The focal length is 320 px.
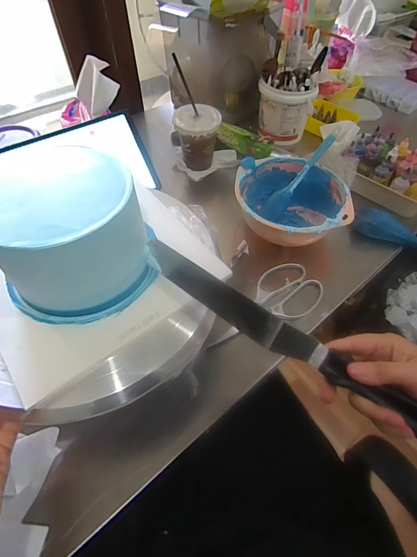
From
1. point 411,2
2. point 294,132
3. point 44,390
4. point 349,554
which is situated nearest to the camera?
point 44,390

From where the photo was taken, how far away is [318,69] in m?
0.597

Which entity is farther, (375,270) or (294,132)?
(294,132)

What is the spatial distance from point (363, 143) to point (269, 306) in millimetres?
409

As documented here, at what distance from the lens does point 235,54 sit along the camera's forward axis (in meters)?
0.631

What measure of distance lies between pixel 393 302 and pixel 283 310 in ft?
2.309

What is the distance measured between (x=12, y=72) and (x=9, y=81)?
2.31 inches

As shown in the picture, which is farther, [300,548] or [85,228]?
[300,548]

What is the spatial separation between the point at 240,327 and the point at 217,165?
0.473m

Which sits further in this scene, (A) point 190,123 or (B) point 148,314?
(A) point 190,123

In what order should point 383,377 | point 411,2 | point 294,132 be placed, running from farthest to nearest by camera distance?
point 411,2 > point 294,132 > point 383,377

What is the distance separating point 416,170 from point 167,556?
2.409 ft

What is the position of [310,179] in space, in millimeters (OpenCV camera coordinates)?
(186, -181, 563)

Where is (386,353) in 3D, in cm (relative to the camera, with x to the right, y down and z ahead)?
(14.9, 6.2, 26.5)

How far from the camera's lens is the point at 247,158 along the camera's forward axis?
0.553m

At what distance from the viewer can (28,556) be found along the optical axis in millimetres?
328

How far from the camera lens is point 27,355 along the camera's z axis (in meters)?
0.296

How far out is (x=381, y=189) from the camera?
57.5 centimetres

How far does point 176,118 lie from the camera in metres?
0.578

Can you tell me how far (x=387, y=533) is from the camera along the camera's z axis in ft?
1.514

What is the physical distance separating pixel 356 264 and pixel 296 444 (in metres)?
0.320

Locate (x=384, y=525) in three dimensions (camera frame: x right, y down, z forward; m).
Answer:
(0.252, 0.349, 0.469)

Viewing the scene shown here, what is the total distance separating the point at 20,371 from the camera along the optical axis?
28.9 cm
